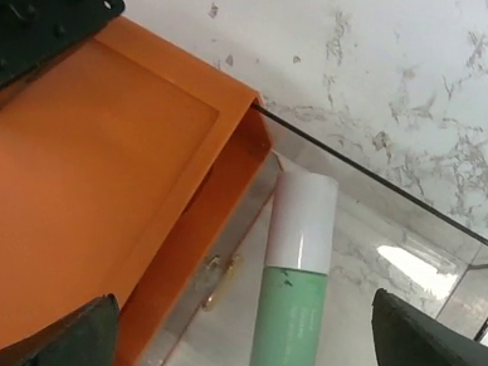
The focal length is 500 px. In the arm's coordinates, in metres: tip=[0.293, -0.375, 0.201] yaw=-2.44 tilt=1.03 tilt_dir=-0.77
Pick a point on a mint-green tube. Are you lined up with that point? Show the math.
Mint-green tube: pixel (291, 293)
Spot straight below the gripper: (274, 309)
Gap right in the picture: about 0.008 m
Gap up in the picture: about 0.008 m
Picture right, in the arm's axes = (cos(yaw), sin(yaw)) = (cos(-2.44), sin(-2.44)) = (-0.764, -0.645)
Picture up, in the arm's axes = (-sin(yaw), cos(yaw)) = (0.645, -0.764)
Move = gap right * picture right + gap up * picture up = 0.008 * (-0.764, -0.645) + 0.008 * (0.645, -0.764) = (-0.001, -0.011) m
Goal = tip + move = (0.293, -0.375) + (-0.001, -0.011) = (0.292, -0.386) m
Length of the move = sqrt((-0.001)^2 + (-0.011)^2) = 0.011 m
Lined up (within 0.02 m)? 0.011 < 0.02, so yes
